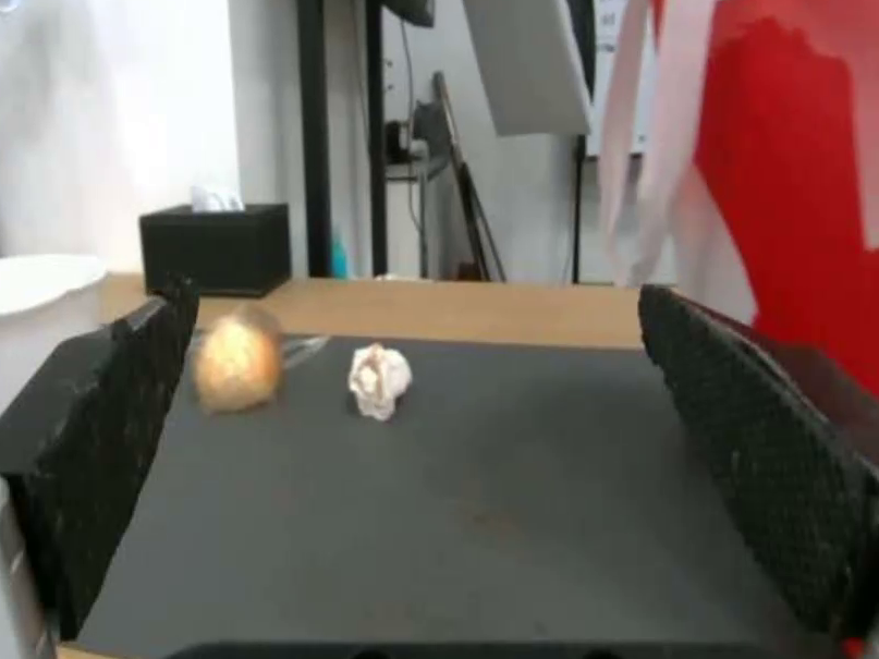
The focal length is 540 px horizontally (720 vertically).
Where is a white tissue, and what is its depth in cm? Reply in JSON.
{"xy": [381, 375], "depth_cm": 43.9}
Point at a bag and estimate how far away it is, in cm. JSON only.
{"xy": [769, 179], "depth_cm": 21.1}
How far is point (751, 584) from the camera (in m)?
0.28
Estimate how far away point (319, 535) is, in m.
0.33
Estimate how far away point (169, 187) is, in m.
0.95
